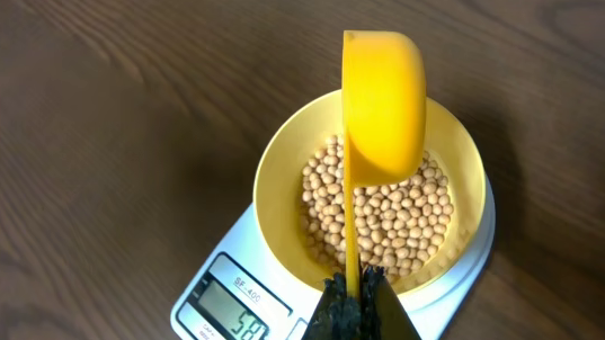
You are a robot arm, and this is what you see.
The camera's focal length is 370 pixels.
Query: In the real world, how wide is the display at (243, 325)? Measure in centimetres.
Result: 1.8 cm.
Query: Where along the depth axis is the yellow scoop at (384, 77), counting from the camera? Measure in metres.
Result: 0.124 m.
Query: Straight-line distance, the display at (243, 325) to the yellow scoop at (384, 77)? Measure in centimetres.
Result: 18.7 cm.
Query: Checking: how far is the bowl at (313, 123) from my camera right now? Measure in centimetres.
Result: 22.3 cm.
